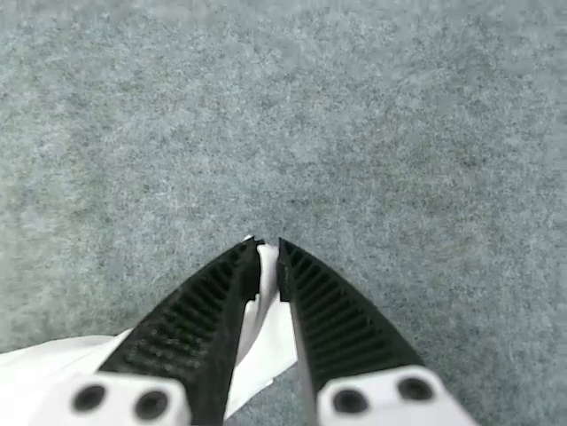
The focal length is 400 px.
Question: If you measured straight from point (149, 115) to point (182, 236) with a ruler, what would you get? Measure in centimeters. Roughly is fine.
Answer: 7 cm

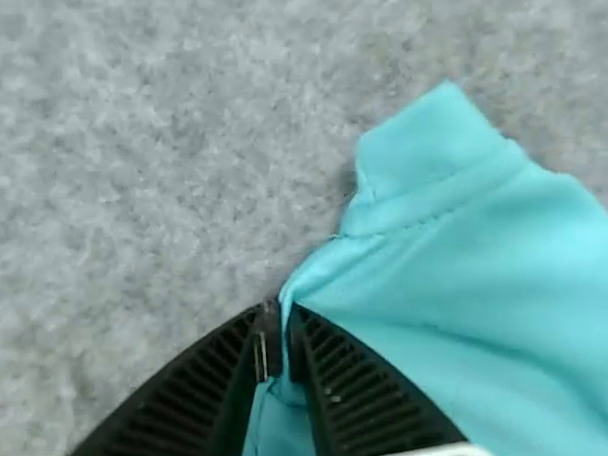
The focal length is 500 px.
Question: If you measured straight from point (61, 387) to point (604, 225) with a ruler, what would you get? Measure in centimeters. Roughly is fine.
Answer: 14 cm

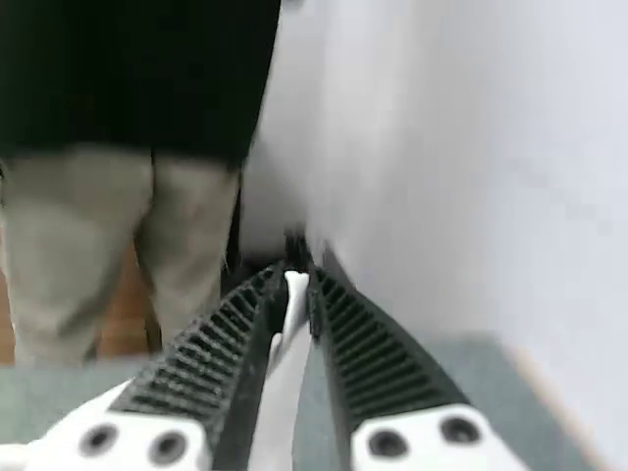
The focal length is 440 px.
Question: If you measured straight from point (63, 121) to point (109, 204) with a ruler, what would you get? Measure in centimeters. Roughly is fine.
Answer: 14 cm

